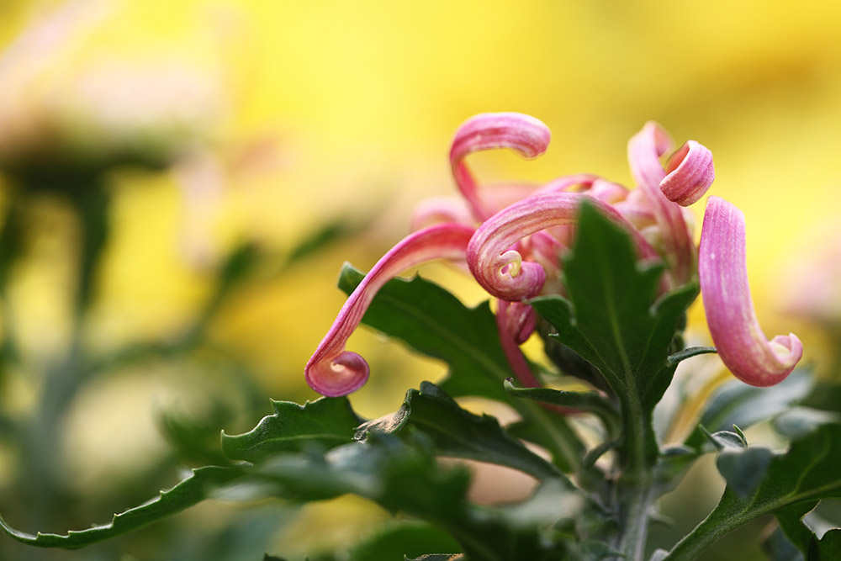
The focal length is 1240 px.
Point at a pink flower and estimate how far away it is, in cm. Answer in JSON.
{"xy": [547, 227], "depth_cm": 16.2}
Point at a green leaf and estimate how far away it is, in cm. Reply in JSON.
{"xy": [619, 322], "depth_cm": 15.0}
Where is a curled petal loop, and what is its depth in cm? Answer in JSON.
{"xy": [738, 303], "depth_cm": 14.3}
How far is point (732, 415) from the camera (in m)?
0.196
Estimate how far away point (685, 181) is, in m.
0.158
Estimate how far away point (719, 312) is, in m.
0.143
